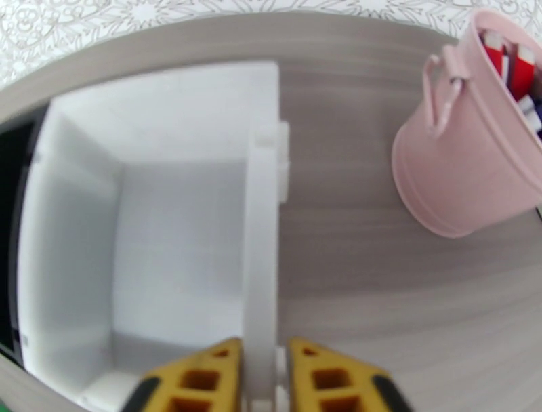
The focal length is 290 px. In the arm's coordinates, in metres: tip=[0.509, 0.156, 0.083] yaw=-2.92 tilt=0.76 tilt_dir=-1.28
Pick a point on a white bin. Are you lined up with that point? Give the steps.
White bin: pixel (156, 185)
Spot straight below the gripper: (274, 349)
Error right in the picture ≈ -0.079 m
Error up in the picture ≈ 0.085 m
Picture right, in the arm's axes = (cos(yaw), sin(yaw)) = (cos(-2.92), sin(-2.92)) = (-0.976, -0.220)
Picture up, in the arm's axes = (-sin(yaw), cos(yaw)) = (0.220, -0.976)
Move = error right · picture right + error up · picture up = -0.079 · (-0.976, -0.220) + 0.085 · (0.220, -0.976) = (0.096, -0.066) m
Goal = tip + move = (0.509, 0.156) + (0.096, -0.066) = (0.605, 0.090) m
Distance to move = √(0.096² + (-0.066)²) = 0.116 m
Lined up (within 0.02 m)? 0.116 ≥ 0.02, so no
